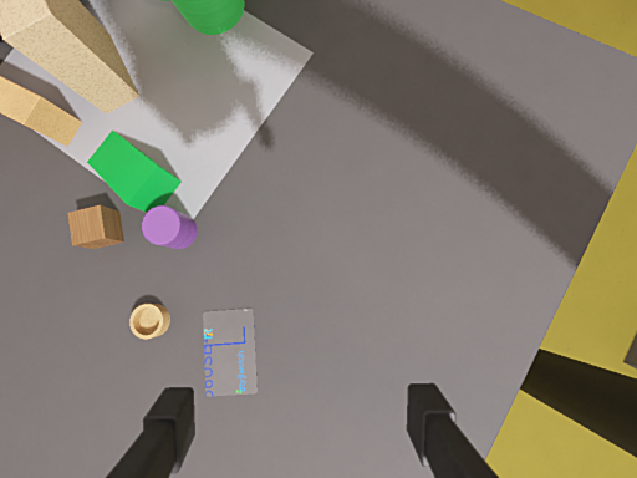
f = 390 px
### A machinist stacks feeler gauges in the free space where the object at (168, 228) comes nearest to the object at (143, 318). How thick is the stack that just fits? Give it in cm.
6.1 cm

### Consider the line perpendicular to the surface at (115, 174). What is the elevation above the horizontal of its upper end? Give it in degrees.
62 deg

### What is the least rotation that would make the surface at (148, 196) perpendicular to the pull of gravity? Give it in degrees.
90 deg

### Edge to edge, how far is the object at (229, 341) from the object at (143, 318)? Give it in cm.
3.6 cm

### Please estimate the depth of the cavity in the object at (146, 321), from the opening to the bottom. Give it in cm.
1.3 cm

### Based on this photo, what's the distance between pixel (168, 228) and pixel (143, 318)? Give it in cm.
10.7 cm

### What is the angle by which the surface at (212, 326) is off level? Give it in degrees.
0 deg

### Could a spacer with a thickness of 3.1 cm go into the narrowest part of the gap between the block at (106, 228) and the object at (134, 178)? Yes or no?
No

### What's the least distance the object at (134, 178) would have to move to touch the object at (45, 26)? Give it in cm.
2.0 cm

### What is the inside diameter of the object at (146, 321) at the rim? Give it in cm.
2.8 cm

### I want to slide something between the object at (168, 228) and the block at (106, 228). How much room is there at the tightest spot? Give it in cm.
4.4 cm

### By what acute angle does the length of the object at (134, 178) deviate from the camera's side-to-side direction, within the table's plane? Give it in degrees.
37 deg

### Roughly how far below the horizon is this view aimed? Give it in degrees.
82 deg

